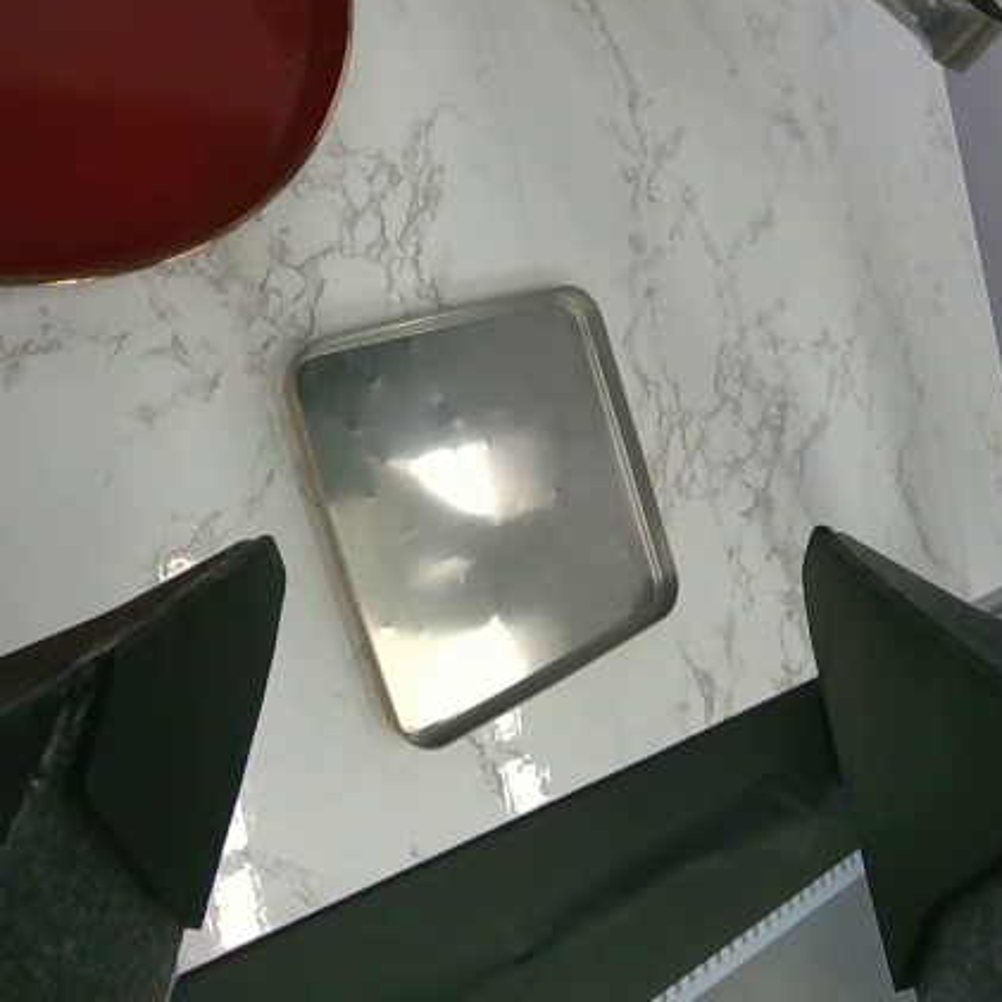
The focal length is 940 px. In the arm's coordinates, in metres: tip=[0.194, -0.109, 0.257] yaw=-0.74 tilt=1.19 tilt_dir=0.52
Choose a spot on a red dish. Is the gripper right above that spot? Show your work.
Red dish: at (48, 72)
Spot straight below the gripper: (130, 597)
Offset right in the picture: about -0.049 m
Offset up in the picture: about 0.193 m
Picture right, in the arm's axes = (cos(yaw), sin(yaw)) = (cos(-0.74), sin(-0.74)) = (0.738, -0.674)
Picture up, in the arm's axes = (-sin(yaw), cos(yaw)) = (0.674, 0.738)
Move = offset right * picture right + offset up * picture up = -0.049 * (0.738, -0.674) + 0.193 * (0.674, 0.738) = (0.094, 0.175) m
Target = tip + move = (0.194, -0.109) + (0.094, 0.175) = (0.288, 0.066) m
Length of the move = sqrt(0.094^2 + 0.175^2) = 0.199 m
Lined up (within 0.02 m)? 0.199 >= 0.02, so no
